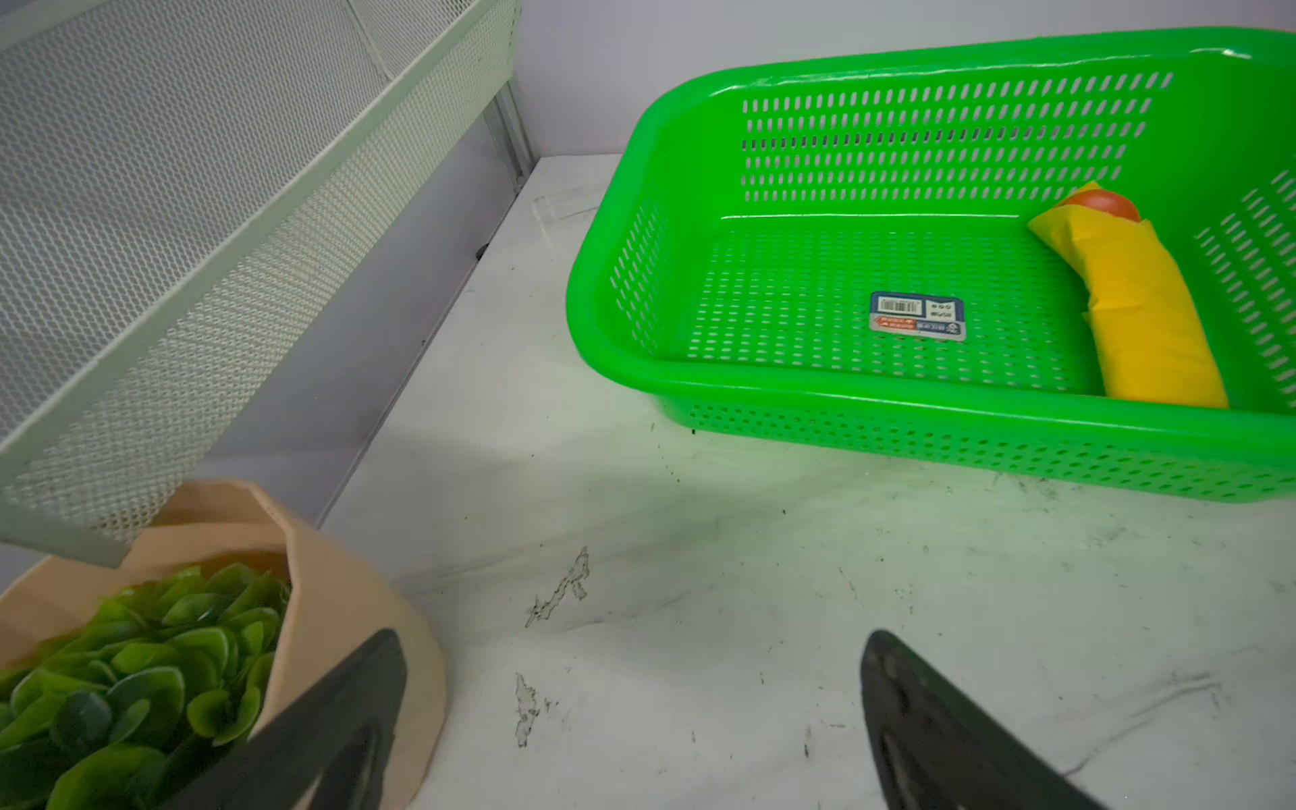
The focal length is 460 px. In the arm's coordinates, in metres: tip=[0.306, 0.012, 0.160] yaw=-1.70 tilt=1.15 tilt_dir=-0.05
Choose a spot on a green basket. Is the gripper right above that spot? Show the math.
Green basket: at (841, 392)
Where the gripper would land: (690, 733)
Gap right in the image ≈ 0.075 m
Gap up in the image ≈ 0.093 m
Image right, in the arm's axes = (cos(yaw), sin(yaw)) = (cos(-1.70), sin(-1.70)) = (-0.129, -0.992)
Image up, in the arm's axes = (-sin(yaw), cos(yaw)) = (0.992, -0.129)
Move = gap right × image right + gap up × image up = 0.075 × (-0.129, -0.992) + 0.093 × (0.992, -0.129) = (0.083, -0.086) m
New position = tip + move = (0.306, 0.012) + (0.083, -0.086) = (0.389, -0.074) m
Distance to move = √(0.083² + (-0.086)²) = 0.120 m
Lined up (within 0.02 m)? 0.120 ≥ 0.02, so no
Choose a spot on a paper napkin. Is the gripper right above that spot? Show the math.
Paper napkin: at (1136, 309)
Where the gripper would land: (690, 733)
Gap right in the image ≈ 0.261 m
Gap up in the image ≈ 0.169 m
Image right, in the arm's axes = (cos(yaw), sin(yaw)) = (cos(-1.70), sin(-1.70)) = (-0.129, -0.992)
Image up, in the arm's axes = (-sin(yaw), cos(yaw)) = (0.992, -0.129)
Move = gap right × image right + gap up × image up = 0.261 × (-0.129, -0.992) + 0.169 × (0.992, -0.129) = (0.134, -0.281) m
New position = tip + move = (0.306, 0.012) + (0.134, -0.281) = (0.440, -0.269) m
Distance to move = √(0.134² + (-0.281)²) = 0.311 m
Lined up (within 0.02 m)? 0.311 ≥ 0.02, so no
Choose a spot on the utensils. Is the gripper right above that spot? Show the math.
Utensils: at (1097, 203)
Where the gripper would land: (690, 733)
Gap right in the image ≈ 0.286 m
Gap up in the image ≈ 0.251 m
Image right, in the arm's axes = (cos(yaw), sin(yaw)) = (cos(-1.70), sin(-1.70)) = (-0.129, -0.992)
Image up, in the arm's axes = (-sin(yaw), cos(yaw)) = (0.992, -0.129)
Move = gap right × image right + gap up × image up = 0.286 × (-0.129, -0.992) + 0.251 × (0.992, -0.129) = (0.212, -0.316) m
New position = tip + move = (0.306, 0.012) + (0.212, -0.316) = (0.518, -0.304) m
Distance to move = √(0.212² + (-0.316)²) = 0.381 m
Lined up (within 0.02 m)? 0.381 ≥ 0.02, so no
